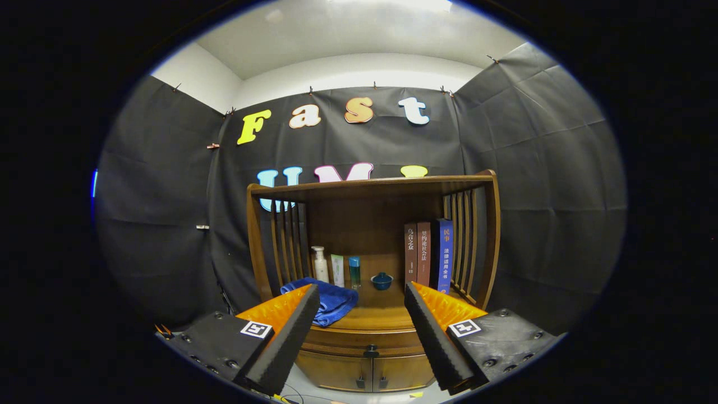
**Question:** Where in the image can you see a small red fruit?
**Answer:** Small red fruit not visible

**Question:** The brown wooden cabinet at (370, 269) — depth in cm?
**Answer:** Approximately 68.3 cm

